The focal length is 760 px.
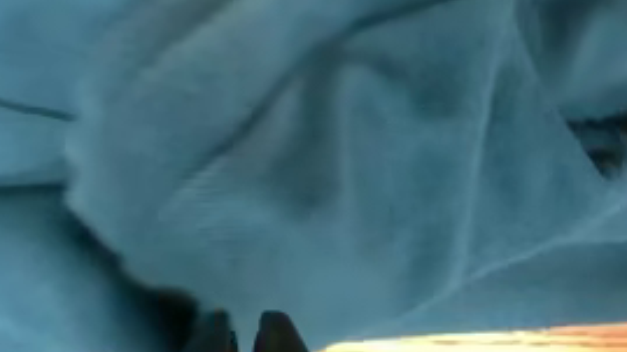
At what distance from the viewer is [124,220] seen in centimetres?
20.5

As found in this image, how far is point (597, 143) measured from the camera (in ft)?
0.799

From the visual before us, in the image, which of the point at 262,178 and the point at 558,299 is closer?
the point at 262,178

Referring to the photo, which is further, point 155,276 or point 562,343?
point 562,343

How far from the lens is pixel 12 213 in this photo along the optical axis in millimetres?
198

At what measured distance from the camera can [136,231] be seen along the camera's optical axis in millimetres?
207

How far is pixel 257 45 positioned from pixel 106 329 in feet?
0.297

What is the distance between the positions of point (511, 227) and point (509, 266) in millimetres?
29

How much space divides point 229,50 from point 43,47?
0.046 metres

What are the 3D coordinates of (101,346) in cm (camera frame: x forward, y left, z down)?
(21.5, 6.0, 4.7)

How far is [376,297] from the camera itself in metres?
0.242

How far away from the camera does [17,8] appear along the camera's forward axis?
0.170 m

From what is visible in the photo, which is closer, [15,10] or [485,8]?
[15,10]

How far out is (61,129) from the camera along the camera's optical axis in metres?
0.191

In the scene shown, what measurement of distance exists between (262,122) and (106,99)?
0.041 m

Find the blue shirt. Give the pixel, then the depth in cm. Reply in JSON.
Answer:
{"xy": [206, 10], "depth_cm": 18.3}

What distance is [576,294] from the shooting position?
11.24 inches

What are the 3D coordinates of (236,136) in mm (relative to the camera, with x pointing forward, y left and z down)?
(201, 21, -11)
